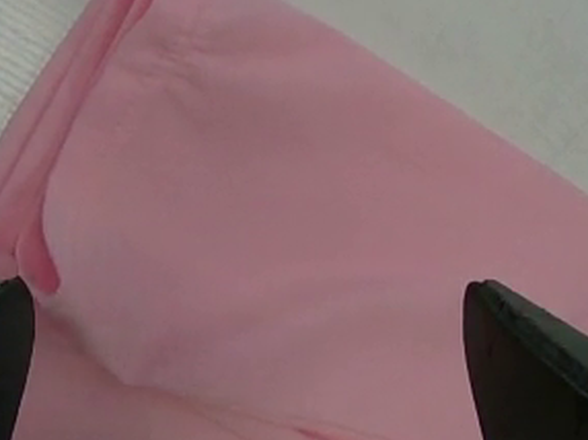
the surface at (x=184, y=243) camera range	26.8 cm
closer to viewer the surface at (x=564, y=225) vs the surface at (x=208, y=194)	the surface at (x=208, y=194)
direct distance the surface at (x=206, y=323)–the surface at (x=208, y=194)	4.4 cm
dist the surface at (x=564, y=225) to the surface at (x=184, y=243)	16.3 cm
distance from the surface at (x=87, y=330) to the surface at (x=44, y=430)	3.4 cm
camera-to-surface at (x=206, y=323) distance	27.3 cm
the surface at (x=44, y=430) observed depth	25.2 cm
